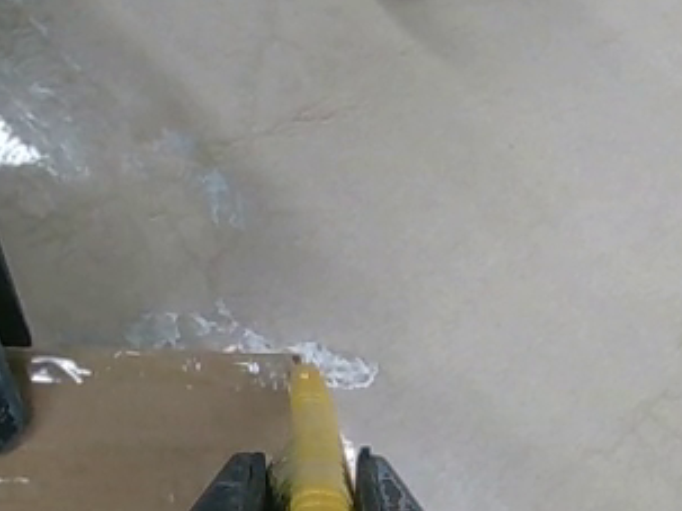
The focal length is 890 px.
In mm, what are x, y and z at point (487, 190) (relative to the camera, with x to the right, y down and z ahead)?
(56, -24, 347)

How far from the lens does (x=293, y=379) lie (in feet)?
0.576

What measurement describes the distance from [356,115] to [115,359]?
6.45 inches

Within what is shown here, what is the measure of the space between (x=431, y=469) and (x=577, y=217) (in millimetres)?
114

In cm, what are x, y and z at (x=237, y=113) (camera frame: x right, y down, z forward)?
(-3.9, -5.2, 33.7)

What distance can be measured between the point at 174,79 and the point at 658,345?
0.691 ft

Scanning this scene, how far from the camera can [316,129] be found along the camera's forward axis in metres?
0.341

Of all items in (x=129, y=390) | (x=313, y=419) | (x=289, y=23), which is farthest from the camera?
(x=289, y=23)

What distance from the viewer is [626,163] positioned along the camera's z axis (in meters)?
0.359

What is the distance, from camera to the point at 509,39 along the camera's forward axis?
36.1 centimetres

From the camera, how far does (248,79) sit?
340mm

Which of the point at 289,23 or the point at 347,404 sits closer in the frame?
the point at 347,404

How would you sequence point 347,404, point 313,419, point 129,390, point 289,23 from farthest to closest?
point 289,23
point 347,404
point 129,390
point 313,419

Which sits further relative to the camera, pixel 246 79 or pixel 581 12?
pixel 581 12

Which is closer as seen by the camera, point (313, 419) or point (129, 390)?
point (313, 419)

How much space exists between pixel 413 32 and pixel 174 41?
9.1cm

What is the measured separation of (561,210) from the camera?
350mm

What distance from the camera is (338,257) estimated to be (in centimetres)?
33.2

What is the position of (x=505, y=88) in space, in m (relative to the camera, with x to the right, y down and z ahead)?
(0.064, -0.064, 0.357)

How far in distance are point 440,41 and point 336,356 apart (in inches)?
5.10

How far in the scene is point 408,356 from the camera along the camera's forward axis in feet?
1.079

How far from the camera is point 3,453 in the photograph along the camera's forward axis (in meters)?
0.203

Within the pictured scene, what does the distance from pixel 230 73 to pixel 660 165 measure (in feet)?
0.566
